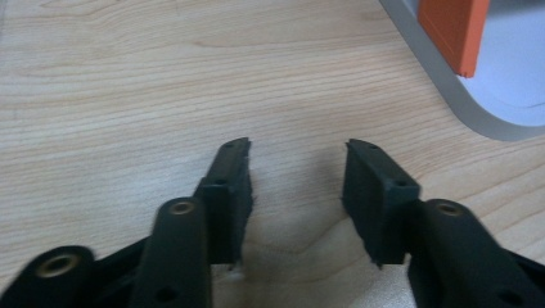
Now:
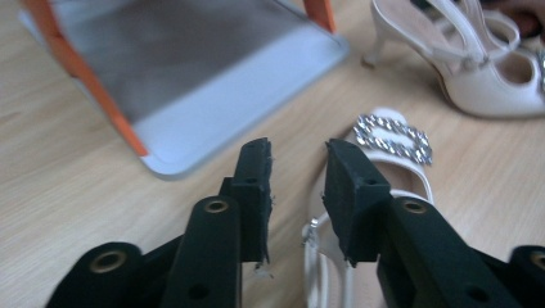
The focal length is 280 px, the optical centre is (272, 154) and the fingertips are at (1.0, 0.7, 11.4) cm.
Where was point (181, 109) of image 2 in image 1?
[522, 27]
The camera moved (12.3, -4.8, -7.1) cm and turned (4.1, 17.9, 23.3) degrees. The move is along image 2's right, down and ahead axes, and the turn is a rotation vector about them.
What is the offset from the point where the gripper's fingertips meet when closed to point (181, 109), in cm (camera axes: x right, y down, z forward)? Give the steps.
Same point in image 1: (522, 27)
Lens distortion: small
Corrected for the turn = (522, 27) rotated by (-4.1, -17.9, -23.3) degrees = (343, 13)
Parallax in x = 343 − 181 = 162 px
Pixels from centre = 343 − 272 = 71 px
Depth = (focal length × move right − pixels from centre × move ahead) / parallax = (280 × 12.3 − 71 × (-7.1)) / 162 = (3444 − (-504.1)) / 162 = 3948.1 / 162 = 24.4 cm
Right of the camera = (x − centre x) × depth / focal length = (181 − 272) × 24.4 / 280 = -7.9 cm
Down from the camera = (y − centre y) × depth / focal length = (109 − 154) × 24.4 / 280 = -3.9 cm
From the fingertips = (right, down, depth) − fingertips = (-7.9, -3.9, 24.4) − (1.0, 0.7, 11.4) = (-8.9, -4.6, 13.0) cm
Between the fingers? no
